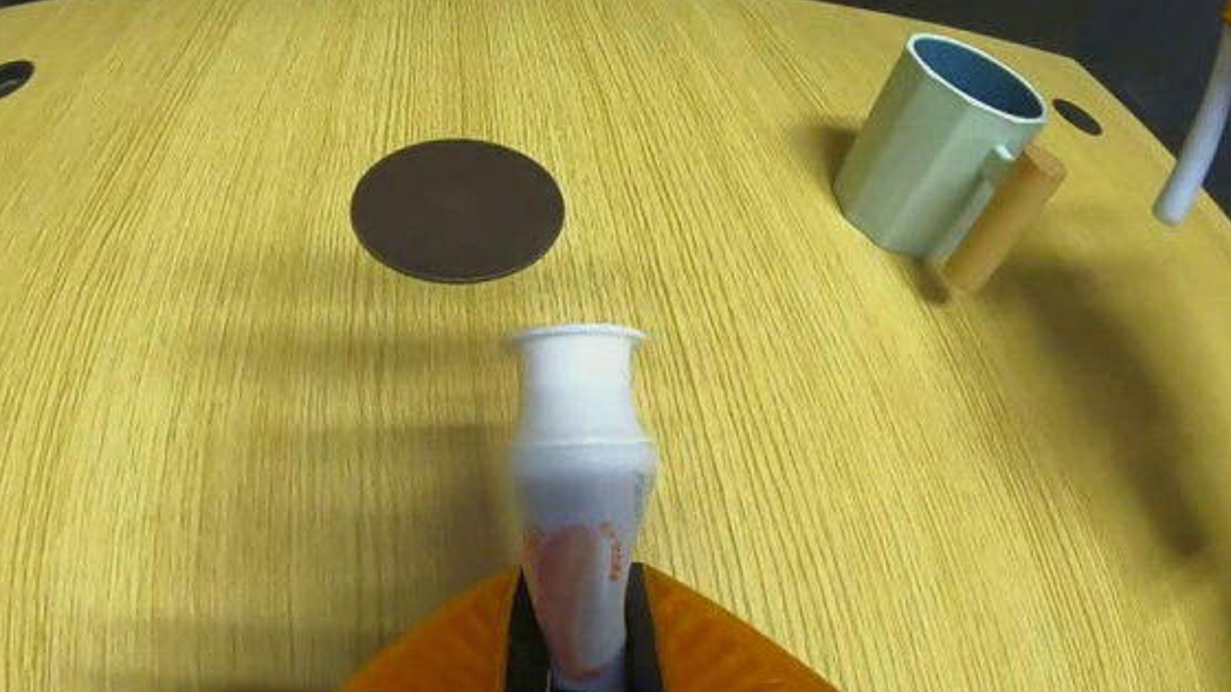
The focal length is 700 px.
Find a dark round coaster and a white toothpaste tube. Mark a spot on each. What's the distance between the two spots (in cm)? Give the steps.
Dark round coaster: at (460, 198), depth ≈ 31.9 cm
White toothpaste tube: at (588, 455), depth ≈ 12.7 cm
Offset in the image plane ≈ 10.3 cm
Depth offset = 31.9 - 12.7 = 19.2 cm
Straight-line distance = √(offset in the image plane² + depth offset²) = √(10.3² + 19.2²) = 21.8 cm
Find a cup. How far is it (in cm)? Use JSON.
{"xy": [948, 132], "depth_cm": 28.2}
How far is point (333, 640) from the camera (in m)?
0.185
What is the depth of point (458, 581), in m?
0.206
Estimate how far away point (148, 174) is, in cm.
30.9
